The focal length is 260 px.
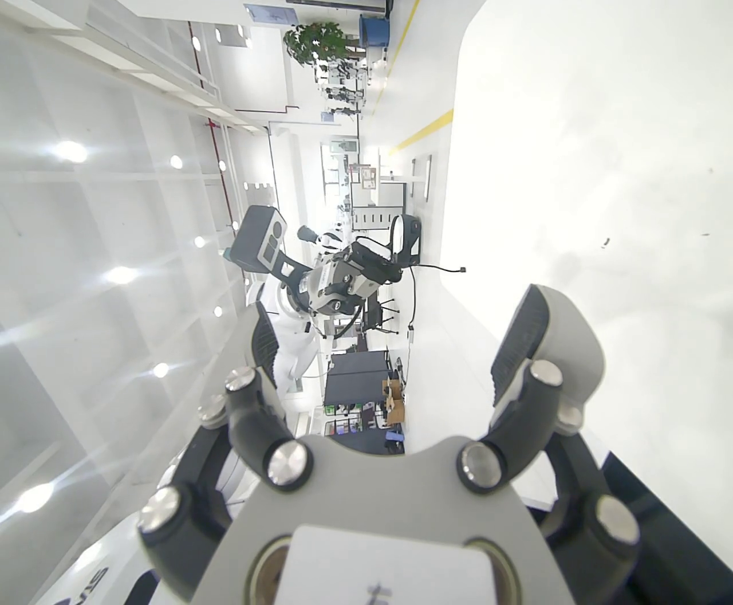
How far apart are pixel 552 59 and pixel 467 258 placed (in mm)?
348

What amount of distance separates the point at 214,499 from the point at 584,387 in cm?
10.7

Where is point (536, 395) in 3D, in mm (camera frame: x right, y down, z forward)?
(39, 30, 67)

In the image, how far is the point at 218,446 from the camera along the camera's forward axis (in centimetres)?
7.3

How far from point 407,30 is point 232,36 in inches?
207.48

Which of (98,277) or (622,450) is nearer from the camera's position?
(622,450)

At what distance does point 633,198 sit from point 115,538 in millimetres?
744

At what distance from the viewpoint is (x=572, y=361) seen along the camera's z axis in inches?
3.00

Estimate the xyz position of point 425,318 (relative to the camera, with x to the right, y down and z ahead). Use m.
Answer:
(0.465, 0.447, 3.197)

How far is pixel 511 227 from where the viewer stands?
42.1cm

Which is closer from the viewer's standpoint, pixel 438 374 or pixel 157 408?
pixel 438 374

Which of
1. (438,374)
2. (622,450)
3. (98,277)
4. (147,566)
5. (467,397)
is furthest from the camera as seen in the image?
(98,277)

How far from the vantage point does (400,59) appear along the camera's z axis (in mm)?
3697

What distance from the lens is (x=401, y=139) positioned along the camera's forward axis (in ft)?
12.714

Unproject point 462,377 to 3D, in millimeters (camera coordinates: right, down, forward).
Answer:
(647, 831, 2227)

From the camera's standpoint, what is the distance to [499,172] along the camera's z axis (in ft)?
1.463

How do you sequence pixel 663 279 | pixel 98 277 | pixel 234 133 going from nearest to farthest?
1. pixel 663 279
2. pixel 98 277
3. pixel 234 133

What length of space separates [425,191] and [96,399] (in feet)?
18.711

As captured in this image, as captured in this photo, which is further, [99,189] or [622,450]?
[99,189]

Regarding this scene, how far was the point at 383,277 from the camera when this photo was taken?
26.2 cm

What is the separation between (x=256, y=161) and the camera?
746.9 cm

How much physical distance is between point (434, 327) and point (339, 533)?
2935mm

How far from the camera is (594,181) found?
0.912 ft
